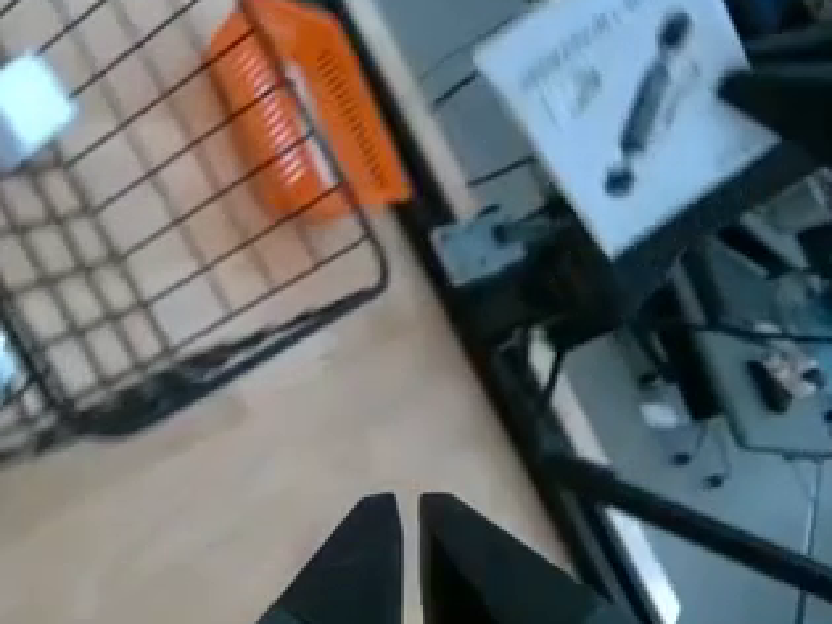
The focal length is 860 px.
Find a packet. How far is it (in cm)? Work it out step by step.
Position in the image: (635, 83)
Endpoints: (540, 163), (734, 24)
Apparent size = √((734 - 540)² + (163 - 24)²) = 239 px
Real size ≈ 8.6 cm
Depth = focal length × real size / apparent size = 860 × 8.6 / 239 = 30.9 cm
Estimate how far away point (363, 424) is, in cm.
56.8
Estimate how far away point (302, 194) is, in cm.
55.7
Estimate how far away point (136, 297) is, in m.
0.454
